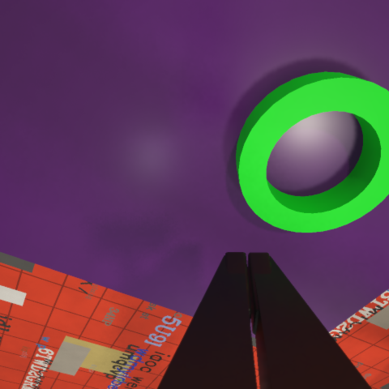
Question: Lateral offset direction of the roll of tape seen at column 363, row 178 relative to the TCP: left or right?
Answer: right

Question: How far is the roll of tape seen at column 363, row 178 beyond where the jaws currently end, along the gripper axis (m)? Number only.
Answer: 0.093

